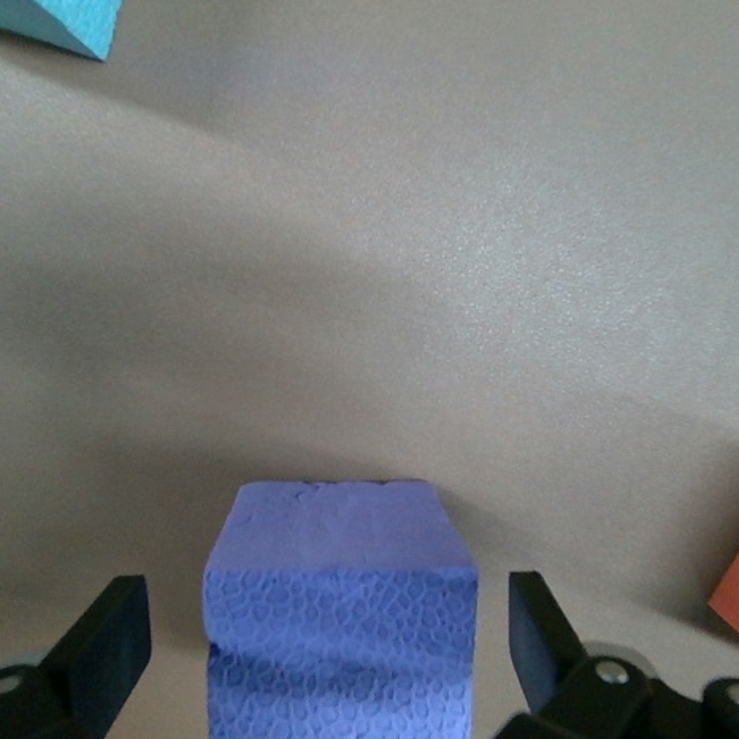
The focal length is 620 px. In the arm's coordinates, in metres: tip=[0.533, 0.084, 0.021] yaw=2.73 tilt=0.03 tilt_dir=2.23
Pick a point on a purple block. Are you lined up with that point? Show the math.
Purple block: at (343, 584)
Spot straight below the gripper: (329, 584)
Offset right in the picture ≈ 0.004 m
Offset up in the picture ≈ 0.015 m
Picture right, in the arm's axes = (cos(yaw), sin(yaw)) = (cos(2.73), sin(2.73)) = (-0.916, 0.400)
Picture up, in the arm's axes = (-sin(yaw), cos(yaw)) = (-0.400, -0.916)
Move = offset right × picture right + offset up × picture up = 0.004 × (-0.916, 0.400) + 0.015 × (-0.400, -0.916) = (-0.010, -0.012) m
Goal = tip + move = (0.533, 0.084) + (-0.010, -0.012) = (0.523, 0.072) m
Distance to move = √((-0.010)² + (-0.012)²) = 0.016 m
Lined up (within 0.02 m)? 0.016 < 0.02, so yes
